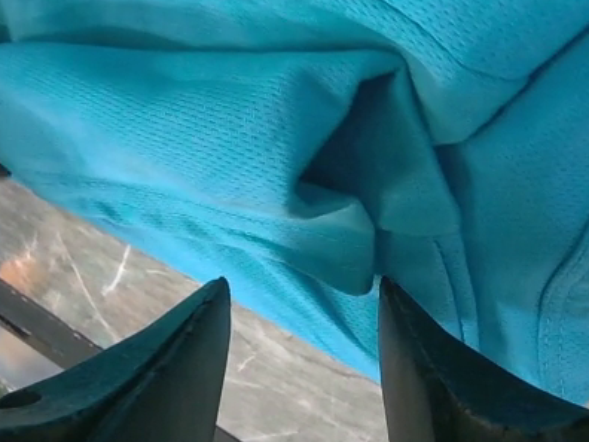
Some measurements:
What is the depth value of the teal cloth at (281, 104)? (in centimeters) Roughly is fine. Approx. 11 cm
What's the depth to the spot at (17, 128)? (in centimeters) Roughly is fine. Approx. 17 cm
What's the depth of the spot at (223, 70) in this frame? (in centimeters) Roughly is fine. Approx. 12 cm
